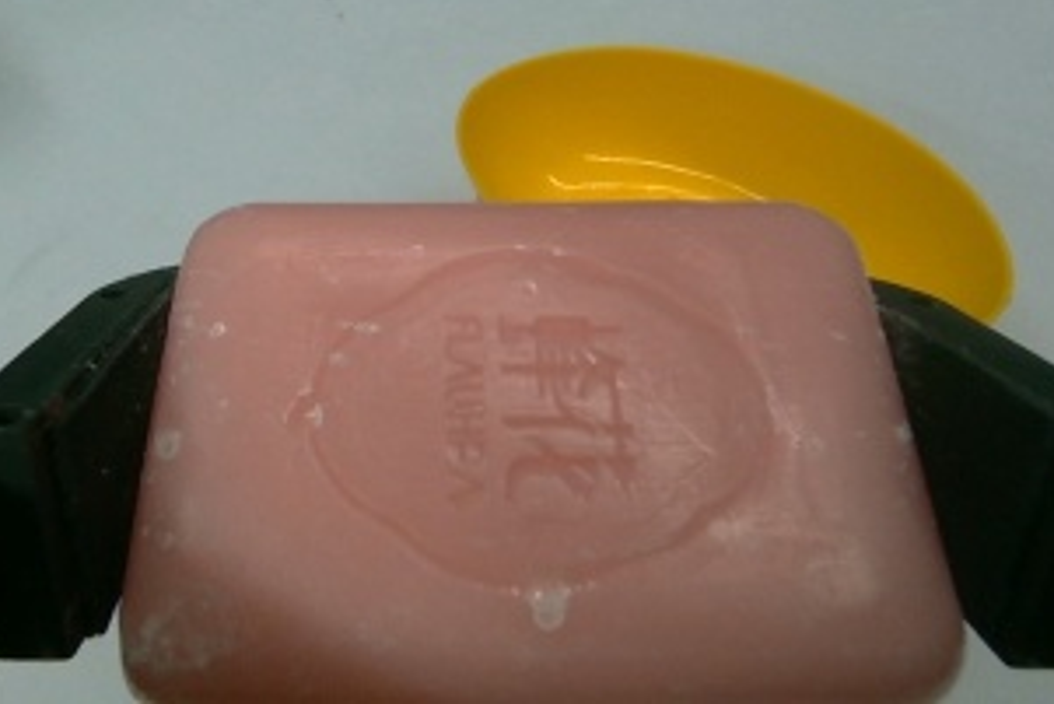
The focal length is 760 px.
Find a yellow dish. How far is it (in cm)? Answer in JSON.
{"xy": [604, 124], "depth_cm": 20.8}
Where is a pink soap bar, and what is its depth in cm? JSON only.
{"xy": [530, 478], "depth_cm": 6.8}
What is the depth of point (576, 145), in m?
0.21
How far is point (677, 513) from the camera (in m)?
0.07
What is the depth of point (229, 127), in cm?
28.5
